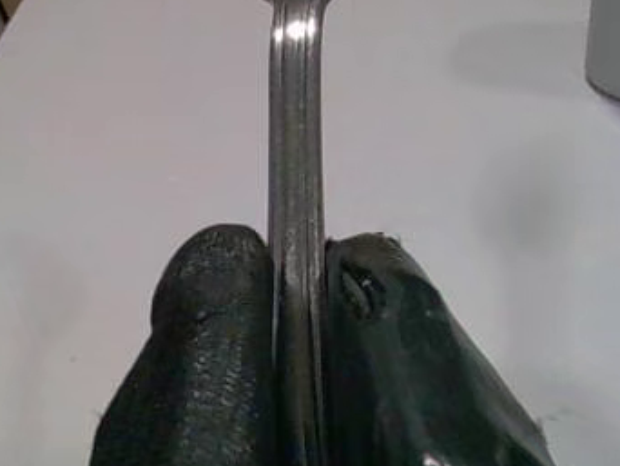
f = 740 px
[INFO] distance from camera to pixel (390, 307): 7 centimeters
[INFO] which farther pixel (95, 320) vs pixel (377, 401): pixel (95, 320)
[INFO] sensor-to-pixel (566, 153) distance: 32 centimeters
